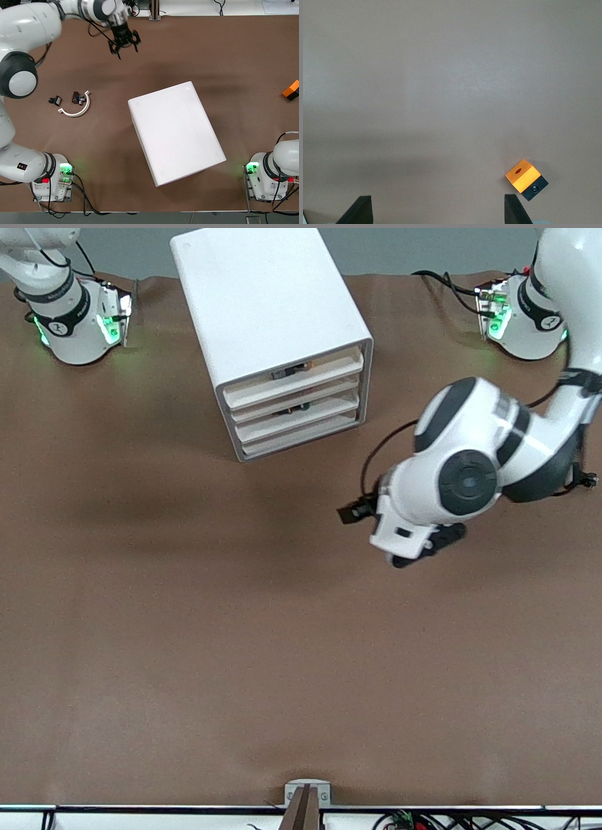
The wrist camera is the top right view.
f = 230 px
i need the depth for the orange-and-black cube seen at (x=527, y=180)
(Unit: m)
approximately 0.570 meters

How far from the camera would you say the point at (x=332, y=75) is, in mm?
approximately 616 millimeters

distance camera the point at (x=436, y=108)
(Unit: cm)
approximately 62.8 centimeters

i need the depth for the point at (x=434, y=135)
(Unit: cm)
approximately 63.2 centimeters

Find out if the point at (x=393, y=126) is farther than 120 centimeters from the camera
nope

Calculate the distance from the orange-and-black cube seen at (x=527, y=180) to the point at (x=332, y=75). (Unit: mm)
approximately 591 millimeters

